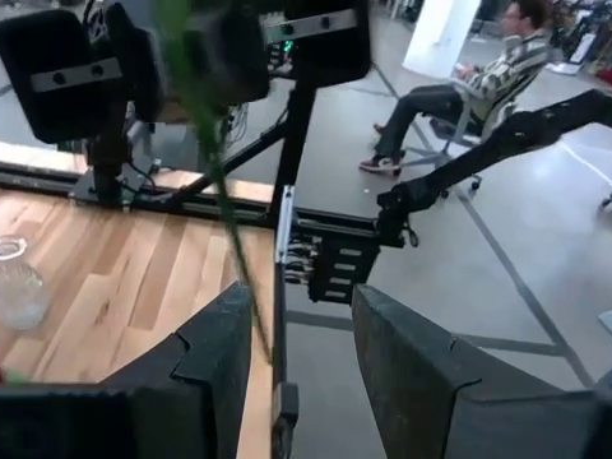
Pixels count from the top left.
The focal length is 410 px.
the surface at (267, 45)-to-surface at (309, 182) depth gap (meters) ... 2.60
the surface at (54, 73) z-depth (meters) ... 0.20
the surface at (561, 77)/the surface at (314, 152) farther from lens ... surface at (561, 77)
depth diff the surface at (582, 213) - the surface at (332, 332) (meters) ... 1.58
